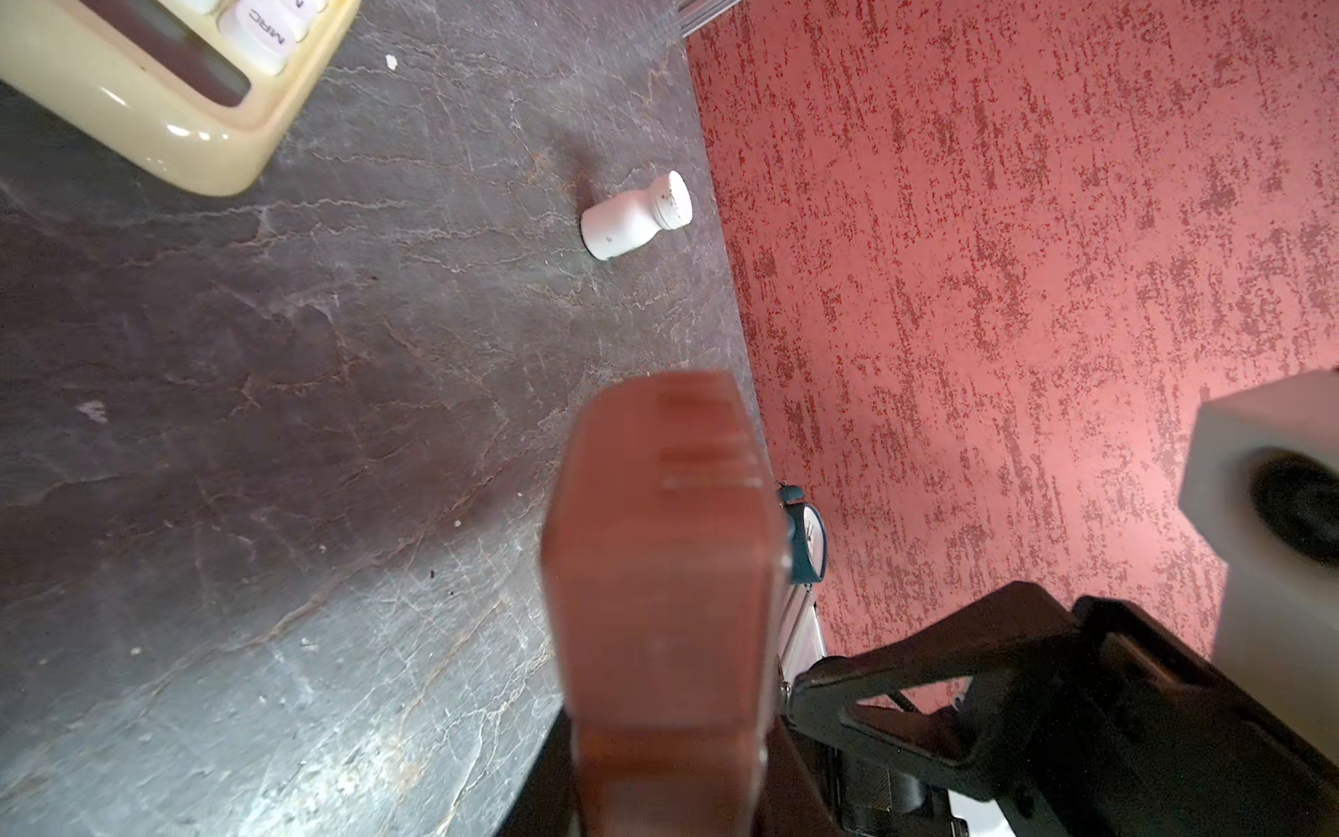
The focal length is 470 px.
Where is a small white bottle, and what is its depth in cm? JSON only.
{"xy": [625, 219], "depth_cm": 31.4}
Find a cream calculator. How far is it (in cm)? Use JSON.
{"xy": [183, 82], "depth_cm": 13.0}
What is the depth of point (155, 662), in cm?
12.5
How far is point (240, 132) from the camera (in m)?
0.14
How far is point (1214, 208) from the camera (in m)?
0.46
